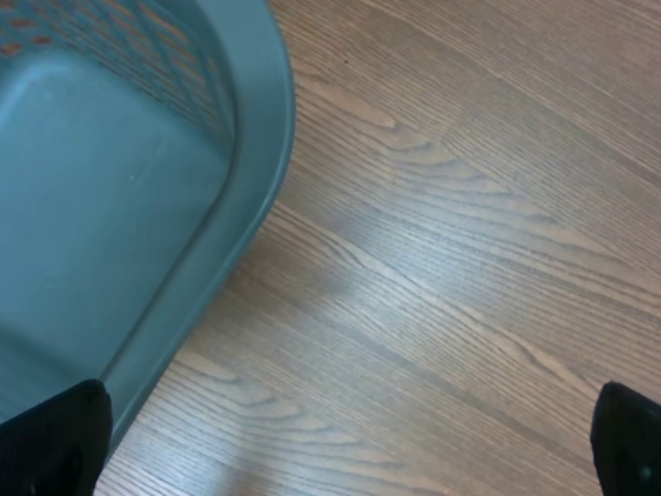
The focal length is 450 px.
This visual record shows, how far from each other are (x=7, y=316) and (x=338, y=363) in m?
0.30

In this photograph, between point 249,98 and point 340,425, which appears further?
point 340,425

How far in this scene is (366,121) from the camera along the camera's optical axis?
42.6 centimetres

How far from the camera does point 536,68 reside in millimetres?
429

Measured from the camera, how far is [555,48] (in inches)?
16.91

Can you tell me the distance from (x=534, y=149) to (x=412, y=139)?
0.12 meters

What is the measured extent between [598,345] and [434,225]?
20.8 cm

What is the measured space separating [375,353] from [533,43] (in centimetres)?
34.2

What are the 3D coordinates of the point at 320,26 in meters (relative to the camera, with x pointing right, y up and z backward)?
(-0.009, 0.210, -0.424)

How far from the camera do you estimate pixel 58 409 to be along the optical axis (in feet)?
0.26

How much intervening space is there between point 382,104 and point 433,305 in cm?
20.0

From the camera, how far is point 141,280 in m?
0.41

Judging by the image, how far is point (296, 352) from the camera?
1.410ft

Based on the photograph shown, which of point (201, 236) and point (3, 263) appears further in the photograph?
point (3, 263)

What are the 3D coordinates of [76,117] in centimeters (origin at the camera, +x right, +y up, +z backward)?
(-22.7, 11.7, -41.0)

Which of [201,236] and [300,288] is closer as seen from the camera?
[201,236]

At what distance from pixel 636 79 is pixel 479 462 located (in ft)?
1.37

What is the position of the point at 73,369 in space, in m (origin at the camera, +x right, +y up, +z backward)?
(-0.231, -0.110, -0.413)

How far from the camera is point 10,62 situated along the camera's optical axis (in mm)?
391

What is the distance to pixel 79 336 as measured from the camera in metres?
0.41

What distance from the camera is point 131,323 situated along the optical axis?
414 millimetres
